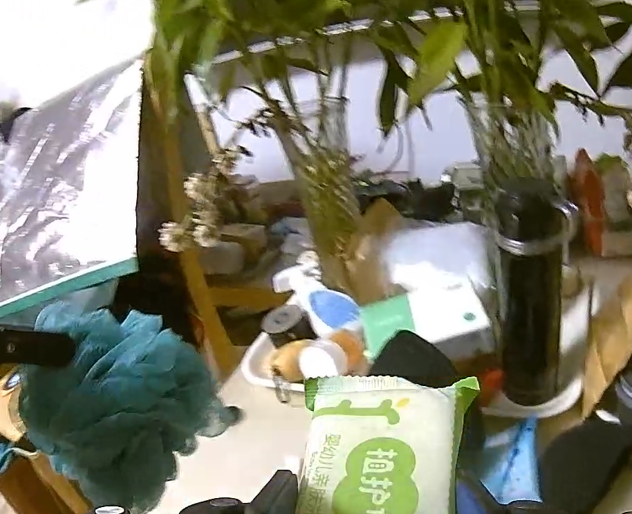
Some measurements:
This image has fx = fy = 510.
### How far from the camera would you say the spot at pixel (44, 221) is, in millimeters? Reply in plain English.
The spot at pixel (44, 221) has a depth from the camera of 863 mm.

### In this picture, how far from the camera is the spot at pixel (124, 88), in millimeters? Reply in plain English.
The range from the camera to the spot at pixel (124, 88) is 857 mm.

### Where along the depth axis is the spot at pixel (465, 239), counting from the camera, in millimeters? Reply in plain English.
In this image, the depth of the spot at pixel (465, 239) is roughly 680 mm.

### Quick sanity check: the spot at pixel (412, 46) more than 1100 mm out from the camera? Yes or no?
no

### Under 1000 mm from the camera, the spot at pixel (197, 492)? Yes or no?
yes

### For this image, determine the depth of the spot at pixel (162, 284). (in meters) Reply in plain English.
The spot at pixel (162, 284) has a depth from the camera of 0.891 m.

